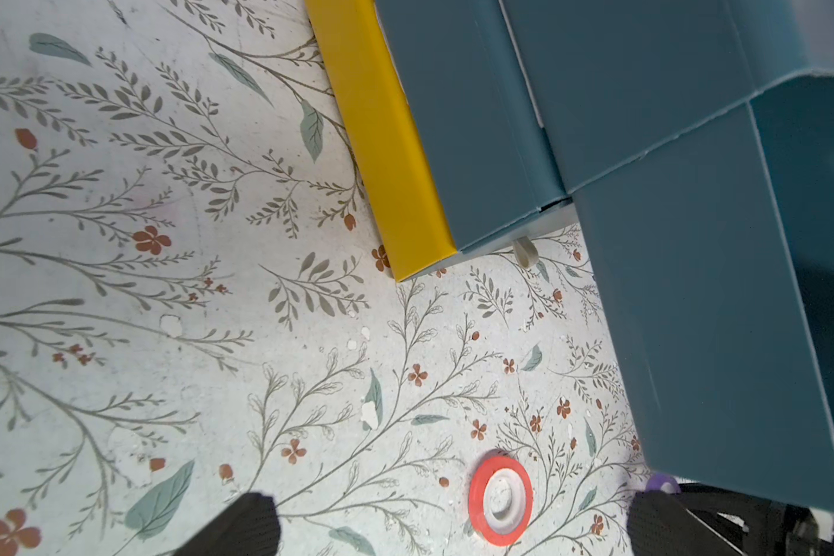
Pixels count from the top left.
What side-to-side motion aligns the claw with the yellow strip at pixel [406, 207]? left by 3.3cm
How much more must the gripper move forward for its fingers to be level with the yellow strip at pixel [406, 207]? 16.4cm
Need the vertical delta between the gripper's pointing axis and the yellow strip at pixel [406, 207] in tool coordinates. up by 2.3cm
